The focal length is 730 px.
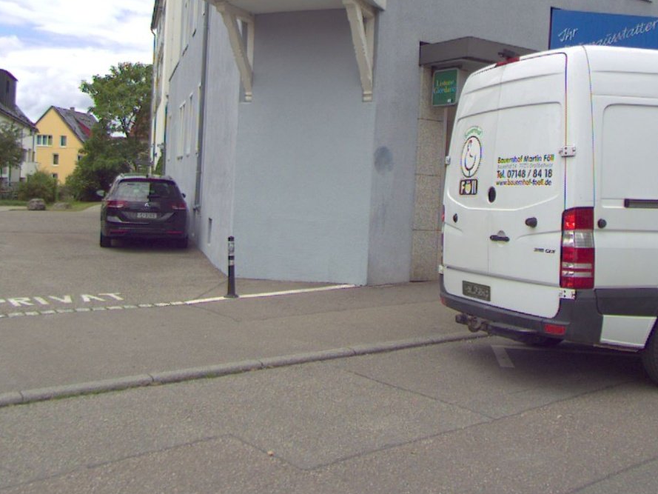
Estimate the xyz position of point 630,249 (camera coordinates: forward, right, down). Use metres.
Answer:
(5.66, 2.24, 0.01)

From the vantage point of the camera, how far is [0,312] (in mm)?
7574

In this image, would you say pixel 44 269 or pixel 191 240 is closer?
pixel 44 269

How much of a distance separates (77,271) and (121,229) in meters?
3.30

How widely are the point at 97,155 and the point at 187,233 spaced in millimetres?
36996

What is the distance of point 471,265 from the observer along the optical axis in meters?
6.55

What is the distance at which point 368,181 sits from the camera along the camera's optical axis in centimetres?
1040

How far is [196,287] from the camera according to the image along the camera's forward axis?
9.52 m

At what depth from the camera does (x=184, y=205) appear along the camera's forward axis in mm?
17139

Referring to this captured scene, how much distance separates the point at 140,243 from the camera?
48.0 feet

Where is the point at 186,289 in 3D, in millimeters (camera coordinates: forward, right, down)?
(9544, -1897, 539)

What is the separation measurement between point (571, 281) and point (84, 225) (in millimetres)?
14650

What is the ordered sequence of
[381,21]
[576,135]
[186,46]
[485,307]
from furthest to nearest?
[186,46]
[381,21]
[485,307]
[576,135]

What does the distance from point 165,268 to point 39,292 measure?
2821 mm

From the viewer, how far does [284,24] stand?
10.6 meters

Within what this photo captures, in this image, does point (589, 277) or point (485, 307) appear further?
point (485, 307)

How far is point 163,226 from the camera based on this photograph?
14053 mm

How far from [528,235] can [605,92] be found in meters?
1.19

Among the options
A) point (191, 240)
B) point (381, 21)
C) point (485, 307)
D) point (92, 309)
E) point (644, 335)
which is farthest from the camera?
point (191, 240)

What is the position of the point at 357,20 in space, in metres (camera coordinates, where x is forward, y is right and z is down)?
(9.75, 0.39, -2.96)

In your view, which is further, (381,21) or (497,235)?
(381,21)

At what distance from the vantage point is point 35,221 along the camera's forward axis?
17.8m

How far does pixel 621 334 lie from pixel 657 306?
419 millimetres
